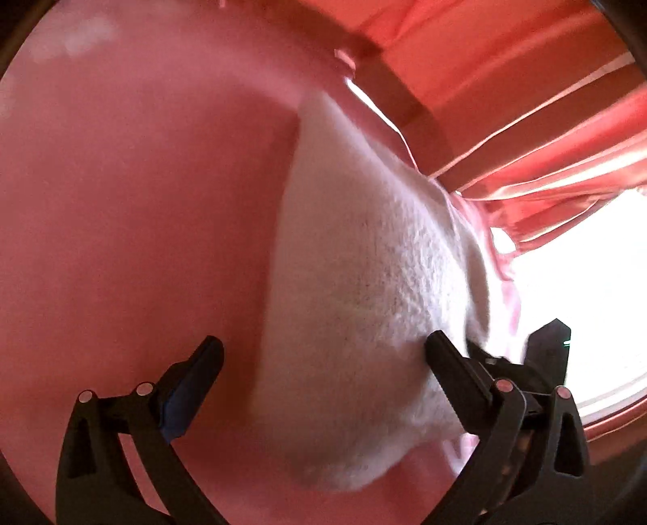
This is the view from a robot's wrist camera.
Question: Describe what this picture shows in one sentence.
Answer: Two black gripper fingers reach toward a soft, off-white, cushion-like item against a pink surface, with red drapery and a bright window-like area at the right.

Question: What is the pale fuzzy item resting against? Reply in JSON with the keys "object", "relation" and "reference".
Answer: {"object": "pale fuzzy item", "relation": "resting against", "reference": "smooth pink surface"}

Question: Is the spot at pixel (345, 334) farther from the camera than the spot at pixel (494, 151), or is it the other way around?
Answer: spot at pixel (494, 151)

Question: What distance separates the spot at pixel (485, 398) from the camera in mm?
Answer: 65

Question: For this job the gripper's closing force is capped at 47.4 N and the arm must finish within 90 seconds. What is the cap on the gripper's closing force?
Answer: The closing force is capped at 47.4 N.

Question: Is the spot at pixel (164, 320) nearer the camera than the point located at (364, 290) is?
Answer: Yes.

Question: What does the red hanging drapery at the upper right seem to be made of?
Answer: Thin, folded fabric

